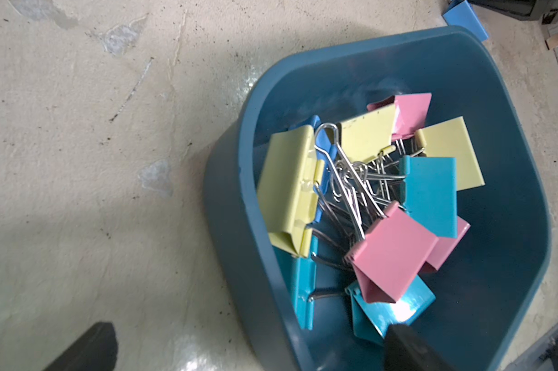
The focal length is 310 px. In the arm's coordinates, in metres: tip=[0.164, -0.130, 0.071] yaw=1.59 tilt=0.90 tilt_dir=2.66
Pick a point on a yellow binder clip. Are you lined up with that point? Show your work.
Yellow binder clip: at (293, 169)
Spot straight below the gripper: (196, 313)
Offset right in the picture ≈ 0.028 m
Offset up in the picture ≈ 0.059 m
Picture right, in the arm's axes = (cos(yaw), sin(yaw)) = (cos(1.59), sin(1.59)) = (-0.019, 1.000)
Picture up, in the arm's axes = (-sin(yaw), cos(yaw)) = (-1.000, -0.019)
Move = offset right · picture right + offset up · picture up = 0.028 · (-0.019, 1.000) + 0.059 · (-1.000, -0.019) = (-0.060, 0.027) m
Target = tip + move = (0.164, -0.130) + (-0.060, 0.027) = (0.104, -0.103) m
Length of the move = √((-0.060)² + 0.027²) = 0.066 m
Lined up (within 0.02 m)? 0.066 ≥ 0.02, so no
